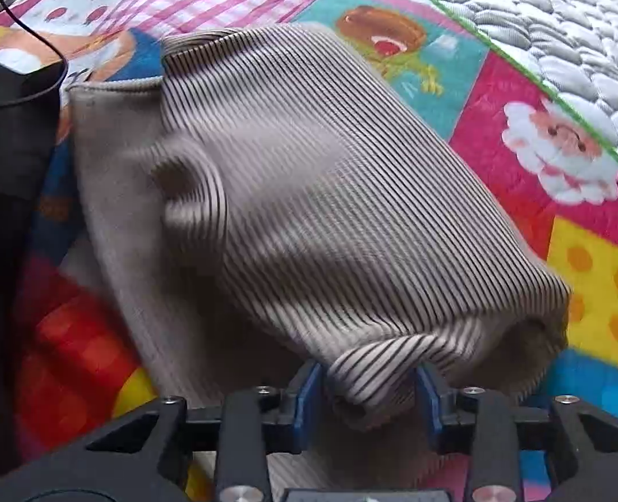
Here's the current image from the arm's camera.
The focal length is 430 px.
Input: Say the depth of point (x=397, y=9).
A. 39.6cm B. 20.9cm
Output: A.
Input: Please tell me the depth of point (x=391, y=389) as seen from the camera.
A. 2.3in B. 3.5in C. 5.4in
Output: C.
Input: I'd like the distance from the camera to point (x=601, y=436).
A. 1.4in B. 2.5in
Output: B.
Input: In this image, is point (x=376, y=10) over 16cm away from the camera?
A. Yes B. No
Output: A.
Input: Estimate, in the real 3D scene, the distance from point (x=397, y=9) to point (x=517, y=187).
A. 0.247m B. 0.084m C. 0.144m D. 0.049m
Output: A.
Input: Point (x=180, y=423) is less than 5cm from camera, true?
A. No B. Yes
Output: A.
